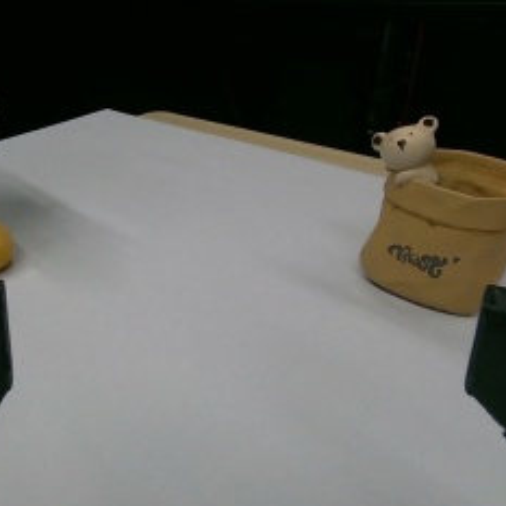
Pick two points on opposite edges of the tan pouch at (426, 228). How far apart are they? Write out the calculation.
Real span ≈ 9.9 cm
Edge pixels: (394, 294), (465, 152)
Span in the image = √((465 − 394)² + (294 − 152)²) = 159 px
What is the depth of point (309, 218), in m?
0.390
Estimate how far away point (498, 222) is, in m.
0.243
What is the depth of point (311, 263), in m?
0.331
